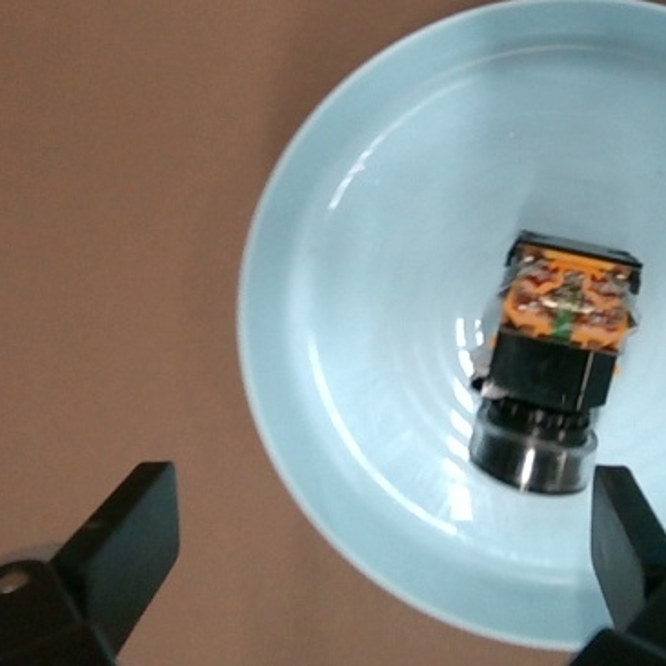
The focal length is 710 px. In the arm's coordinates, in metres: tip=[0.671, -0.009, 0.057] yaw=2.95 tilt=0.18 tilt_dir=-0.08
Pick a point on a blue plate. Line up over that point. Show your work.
Blue plate: pixel (372, 250)
Where the gripper would land: (427, 422)
Gap right in the image ≈ -0.015 m
Gap up in the image ≈ 0.054 m
Image right, in the arm's axes = (cos(yaw), sin(yaw)) = (cos(2.95), sin(2.95)) = (-0.982, 0.190)
Image up, in the arm's axes = (-sin(yaw), cos(yaw)) = (-0.190, -0.982)
Move = gap right × image right + gap up × image up = -0.015 × (-0.982, 0.190) + 0.054 × (-0.190, -0.982) = (0.004, -0.056) m
New position = tip + move = (0.671, -0.009) + (0.004, -0.056) = (0.675, -0.065) m
Distance to move = √(0.004² + (-0.056)²) = 0.056 m
Lined up before the move (within 0.02 m)? 0.056 ≥ 0.02, so no
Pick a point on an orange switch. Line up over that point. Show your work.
Orange switch: pixel (561, 348)
Where the gripper would land: (427, 422)
Gap right in the image ≈ 0.041 m
Gap up in the image ≈ 0.032 m
Image right, in the arm's axes = (cos(yaw), sin(yaw)) = (cos(2.95), sin(2.95)) = (-0.982, 0.190)
Image up, in the arm's axes = (-sin(yaw), cos(yaw)) = (-0.190, -0.982)
Move = gap right × image right + gap up × image up = 0.041 × (-0.982, 0.190) + 0.032 × (-0.190, -0.982) = (-0.046, -0.024) m
New position = tip + move = (0.671, -0.009) + (-0.046, -0.024) = (0.625, -0.033) m
Distance to move = √((-0.046)² + (-0.024)²) = 0.052 m
Lined up before the move (within 0.02 m)? 0.052 ≥ 0.02, so no
